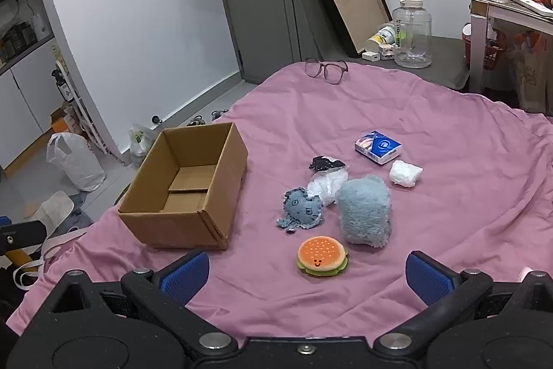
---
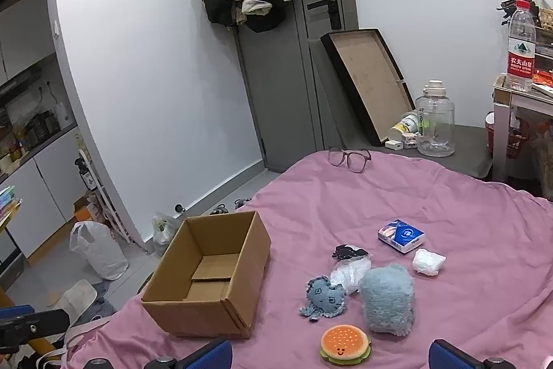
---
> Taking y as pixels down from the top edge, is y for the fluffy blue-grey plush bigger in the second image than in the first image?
Yes.
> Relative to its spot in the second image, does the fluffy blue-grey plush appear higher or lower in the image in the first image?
Higher.
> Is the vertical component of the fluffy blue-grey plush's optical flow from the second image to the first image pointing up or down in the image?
Up.
